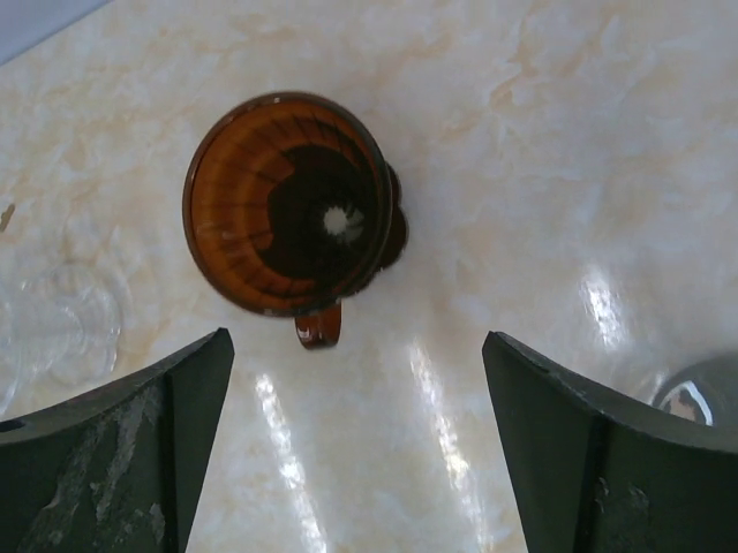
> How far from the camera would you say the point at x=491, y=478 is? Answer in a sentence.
The depth is 10.7in.
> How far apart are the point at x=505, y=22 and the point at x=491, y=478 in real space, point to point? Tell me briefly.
Best guess: 10.7in.
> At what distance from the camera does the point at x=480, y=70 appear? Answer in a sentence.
It's about 10.4in away.
